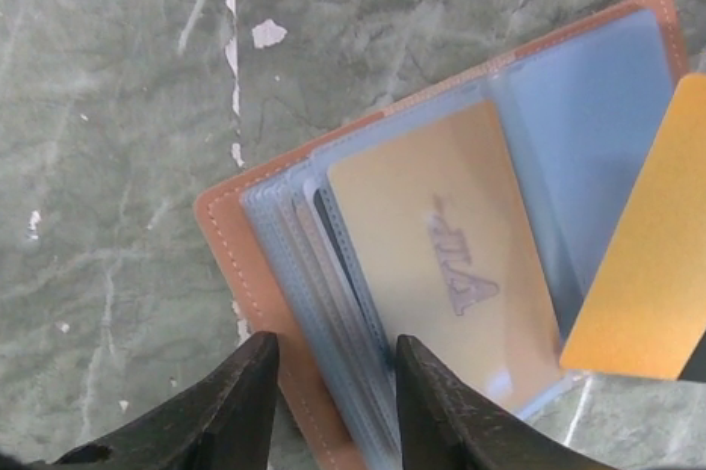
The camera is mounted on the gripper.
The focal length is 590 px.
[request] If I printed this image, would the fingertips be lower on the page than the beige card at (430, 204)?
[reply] yes
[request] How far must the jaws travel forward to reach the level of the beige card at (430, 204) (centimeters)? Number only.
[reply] 3.3
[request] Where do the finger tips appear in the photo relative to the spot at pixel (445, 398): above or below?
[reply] above
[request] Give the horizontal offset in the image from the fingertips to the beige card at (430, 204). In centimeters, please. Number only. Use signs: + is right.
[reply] 2.2
